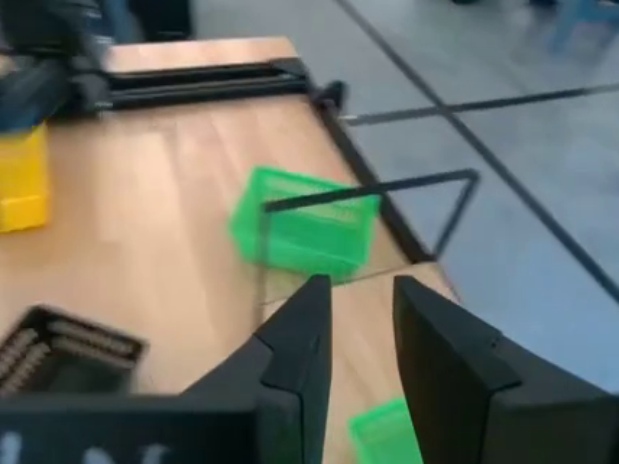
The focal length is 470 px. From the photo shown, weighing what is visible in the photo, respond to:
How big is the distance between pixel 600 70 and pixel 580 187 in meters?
1.36

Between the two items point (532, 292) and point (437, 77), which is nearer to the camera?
point (532, 292)

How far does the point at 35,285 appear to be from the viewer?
1.611 feet

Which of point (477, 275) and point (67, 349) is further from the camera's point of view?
point (477, 275)

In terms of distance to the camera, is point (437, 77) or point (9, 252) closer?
point (9, 252)

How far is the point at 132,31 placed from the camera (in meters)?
2.39

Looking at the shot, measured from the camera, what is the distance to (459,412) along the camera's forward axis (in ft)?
0.24

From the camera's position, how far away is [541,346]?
4.621 feet

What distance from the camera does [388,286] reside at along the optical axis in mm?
487

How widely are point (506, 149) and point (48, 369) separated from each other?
2074 millimetres

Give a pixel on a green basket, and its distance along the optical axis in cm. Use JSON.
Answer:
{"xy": [302, 224], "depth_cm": 58.7}

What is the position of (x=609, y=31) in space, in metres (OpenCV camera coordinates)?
(2.178, -1.458, 3.288)

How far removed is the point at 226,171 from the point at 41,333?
304mm

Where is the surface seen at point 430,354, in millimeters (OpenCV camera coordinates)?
(21, 22, 83)

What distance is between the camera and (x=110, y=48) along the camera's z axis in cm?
79.1

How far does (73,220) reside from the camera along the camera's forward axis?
1.815 feet

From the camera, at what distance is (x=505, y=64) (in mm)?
2741
